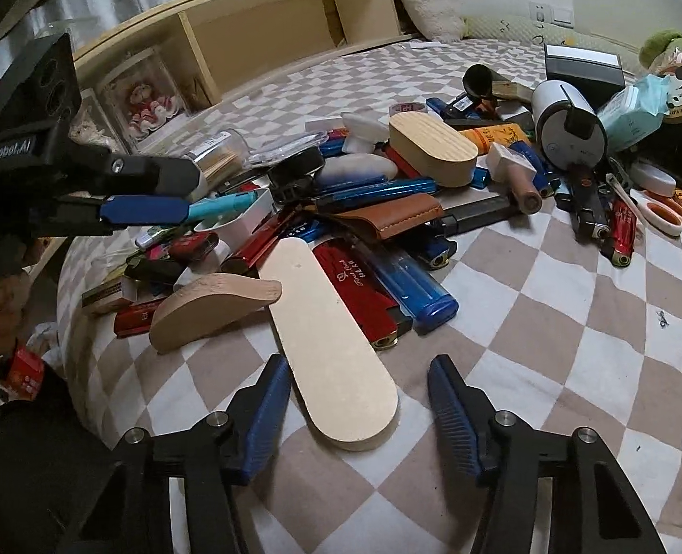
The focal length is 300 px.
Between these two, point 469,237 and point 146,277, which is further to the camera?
point 146,277

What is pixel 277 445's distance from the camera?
0.341 ft

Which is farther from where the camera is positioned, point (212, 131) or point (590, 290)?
point (212, 131)

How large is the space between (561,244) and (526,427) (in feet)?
0.42

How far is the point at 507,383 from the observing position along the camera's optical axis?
101mm

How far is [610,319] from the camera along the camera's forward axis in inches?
3.97

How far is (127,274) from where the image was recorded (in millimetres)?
188

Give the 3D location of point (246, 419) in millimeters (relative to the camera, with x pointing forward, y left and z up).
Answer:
(80, 29, -43)

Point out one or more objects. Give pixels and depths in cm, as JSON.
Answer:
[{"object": "blue lighter", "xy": [416, 291], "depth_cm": 13.8}, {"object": "brown leather case", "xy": [397, 221], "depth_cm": 15.4}, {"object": "flat wooden lid", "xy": [329, 339], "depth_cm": 12.2}, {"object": "oval wooden container", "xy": [430, 151], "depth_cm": 18.8}, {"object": "checkered bed cover", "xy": [575, 349], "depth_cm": 9.9}]

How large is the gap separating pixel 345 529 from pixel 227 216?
19.8 cm

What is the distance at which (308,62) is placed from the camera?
61.0cm

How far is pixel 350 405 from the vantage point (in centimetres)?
9.9

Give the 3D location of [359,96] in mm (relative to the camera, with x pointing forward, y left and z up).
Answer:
(400, -24, 279)

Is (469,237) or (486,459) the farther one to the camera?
(469,237)

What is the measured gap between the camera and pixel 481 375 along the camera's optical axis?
107 mm

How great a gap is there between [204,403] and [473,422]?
119 mm

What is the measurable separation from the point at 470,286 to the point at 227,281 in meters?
0.12

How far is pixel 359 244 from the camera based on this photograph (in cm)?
17.1
